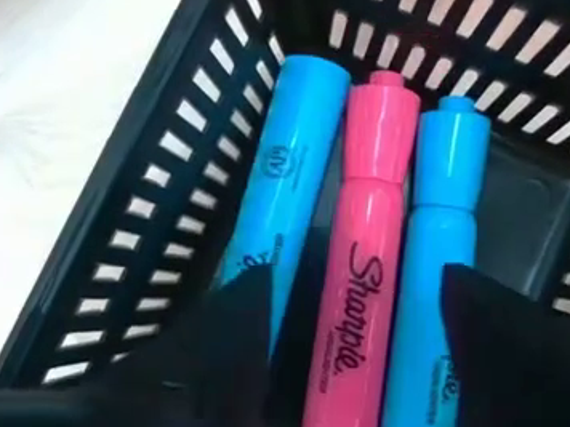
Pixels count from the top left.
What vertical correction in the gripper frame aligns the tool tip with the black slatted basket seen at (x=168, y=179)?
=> 2.2 cm up.
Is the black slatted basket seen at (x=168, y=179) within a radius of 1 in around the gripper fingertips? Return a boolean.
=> false
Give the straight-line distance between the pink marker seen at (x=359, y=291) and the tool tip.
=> Roughly 0.4 cm.
